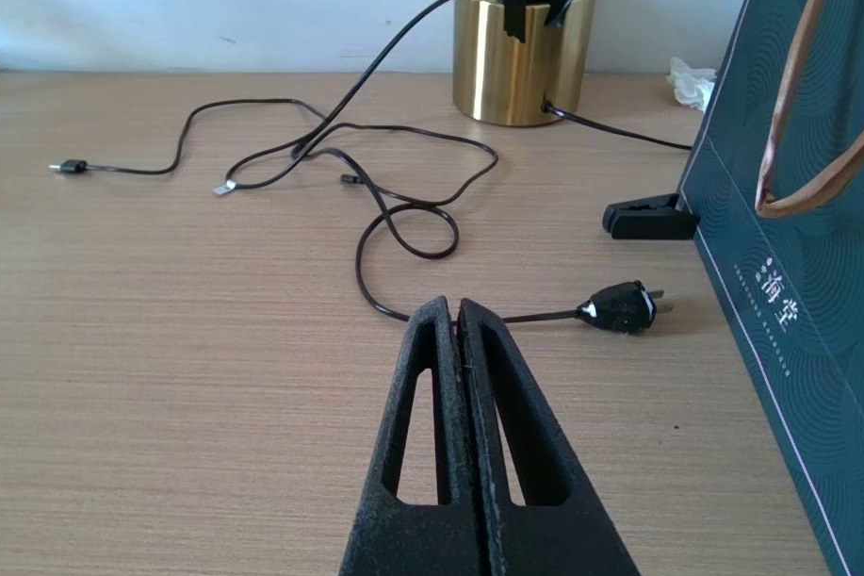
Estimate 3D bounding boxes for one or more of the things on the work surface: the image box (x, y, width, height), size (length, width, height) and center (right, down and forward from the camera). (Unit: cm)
- black power plug: [576, 280, 96, 53]; [5.2, 2.2, 2.6]; [10.8, 1.5, 35.6] cm

